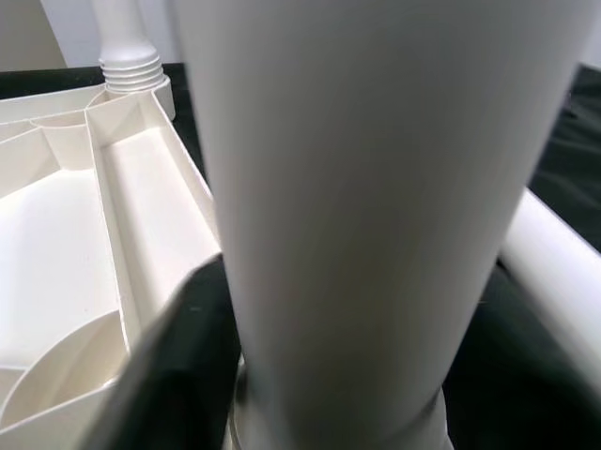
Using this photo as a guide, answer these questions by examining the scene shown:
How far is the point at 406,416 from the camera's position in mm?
60

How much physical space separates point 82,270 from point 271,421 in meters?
0.18

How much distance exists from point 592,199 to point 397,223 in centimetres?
29.7

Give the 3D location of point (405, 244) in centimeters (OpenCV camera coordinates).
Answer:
(1.5, 0.3, 5.3)

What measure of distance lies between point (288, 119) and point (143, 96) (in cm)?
32.5

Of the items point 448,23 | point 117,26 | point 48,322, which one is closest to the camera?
point 448,23

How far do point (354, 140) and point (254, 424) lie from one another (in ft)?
0.18

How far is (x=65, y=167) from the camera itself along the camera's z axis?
0.29m

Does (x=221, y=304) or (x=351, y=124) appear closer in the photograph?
(x=351, y=124)

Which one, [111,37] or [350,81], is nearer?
[350,81]

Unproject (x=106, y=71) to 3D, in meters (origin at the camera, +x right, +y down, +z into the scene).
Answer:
(-0.183, -0.140, 0.361)

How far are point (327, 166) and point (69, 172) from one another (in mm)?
302

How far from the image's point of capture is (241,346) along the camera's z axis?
6.6cm

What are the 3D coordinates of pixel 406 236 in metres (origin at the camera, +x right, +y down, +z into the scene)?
(0.015, 0.002, 0.053)

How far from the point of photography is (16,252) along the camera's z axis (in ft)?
0.72

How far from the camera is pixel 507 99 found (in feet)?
0.15

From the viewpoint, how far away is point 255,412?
68 mm

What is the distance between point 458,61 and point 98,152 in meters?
0.31

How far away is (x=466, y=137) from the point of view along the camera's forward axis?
4.6 centimetres

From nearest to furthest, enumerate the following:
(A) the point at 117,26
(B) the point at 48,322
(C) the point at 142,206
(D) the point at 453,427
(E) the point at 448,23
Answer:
(E) the point at 448,23
(D) the point at 453,427
(B) the point at 48,322
(C) the point at 142,206
(A) the point at 117,26

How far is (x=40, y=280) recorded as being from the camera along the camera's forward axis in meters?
0.20

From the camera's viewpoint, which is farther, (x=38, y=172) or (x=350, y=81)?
(x=38, y=172)

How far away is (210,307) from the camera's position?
64 millimetres
